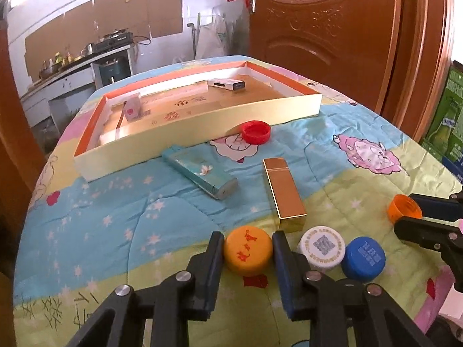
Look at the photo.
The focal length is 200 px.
Quick one: depth of the teal case @ (200, 173) in m?
0.160

Quick one: depth of the quilted table cover @ (118, 218) in m?
0.137

Quick one: depth of the red cap @ (256, 132) in m?
0.212

Quick one: depth of the white cap @ (322, 247) in m?
0.111

Quick one: depth of the blue cap @ (363, 258) in m?
0.103

Quick one: depth of the brown door @ (334, 26) in m?
0.486

0.03 metres wide hole, the gold box @ (283, 192) pass or not
(yes/no)
yes

